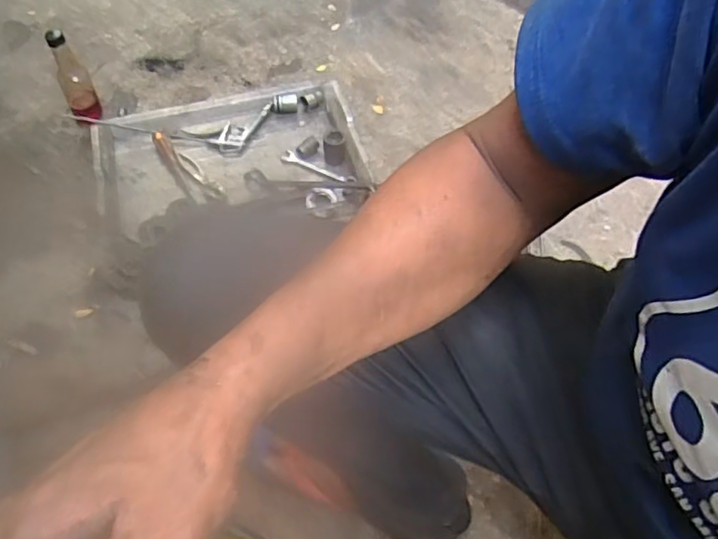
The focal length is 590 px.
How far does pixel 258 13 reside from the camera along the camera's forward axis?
122.7 centimetres

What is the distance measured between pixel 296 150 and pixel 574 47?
2.486 feet

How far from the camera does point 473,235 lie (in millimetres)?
338

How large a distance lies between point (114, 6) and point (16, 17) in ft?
0.715

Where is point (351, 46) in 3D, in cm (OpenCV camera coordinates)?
(-1.8, -45.8, 118.2)

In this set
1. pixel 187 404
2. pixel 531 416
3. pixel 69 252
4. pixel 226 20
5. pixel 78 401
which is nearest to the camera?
pixel 187 404

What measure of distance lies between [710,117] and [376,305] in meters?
0.167

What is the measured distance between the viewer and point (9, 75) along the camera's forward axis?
1091 millimetres

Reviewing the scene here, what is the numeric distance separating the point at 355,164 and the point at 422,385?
1.978ft

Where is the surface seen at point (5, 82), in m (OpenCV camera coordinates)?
(-0.700, -0.369, 1.083)

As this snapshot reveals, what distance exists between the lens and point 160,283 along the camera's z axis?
38.3cm

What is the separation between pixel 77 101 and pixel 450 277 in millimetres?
931

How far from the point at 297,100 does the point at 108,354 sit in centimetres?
55.6

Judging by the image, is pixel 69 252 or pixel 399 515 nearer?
pixel 399 515

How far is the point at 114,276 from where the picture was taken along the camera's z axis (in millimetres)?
860

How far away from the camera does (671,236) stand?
27.8 centimetres

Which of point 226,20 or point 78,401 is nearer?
point 78,401

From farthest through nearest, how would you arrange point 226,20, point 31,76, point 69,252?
1. point 226,20
2. point 31,76
3. point 69,252

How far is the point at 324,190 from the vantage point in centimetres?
95.3

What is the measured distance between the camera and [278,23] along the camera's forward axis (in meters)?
1.215

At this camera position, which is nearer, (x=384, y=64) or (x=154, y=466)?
(x=154, y=466)

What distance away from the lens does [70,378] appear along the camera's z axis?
2.494 feet

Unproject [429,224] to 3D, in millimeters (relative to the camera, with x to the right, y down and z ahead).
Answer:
(38, -25, 327)
